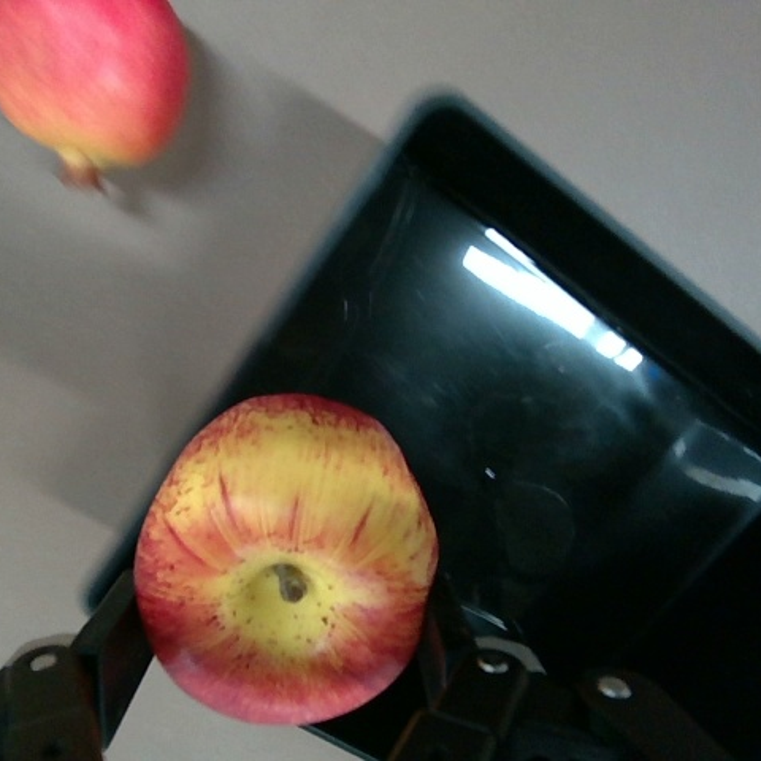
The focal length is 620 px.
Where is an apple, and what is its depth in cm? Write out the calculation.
Position in the image: (284, 555)
Edges: (247, 722), (323, 399)
Size in pixels = √((323 − 247)² + (722 − 399)²) = 332 px
Physical size ≈ 7.5 cm
Depth = focal length × physical size / size in pixels = 620 × 7.5 / 332 = 14.0 cm
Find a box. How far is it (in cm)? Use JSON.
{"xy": [573, 413], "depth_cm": 33.6}
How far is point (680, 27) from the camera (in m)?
0.282
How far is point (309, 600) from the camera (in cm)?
13.3
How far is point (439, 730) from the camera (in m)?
0.088
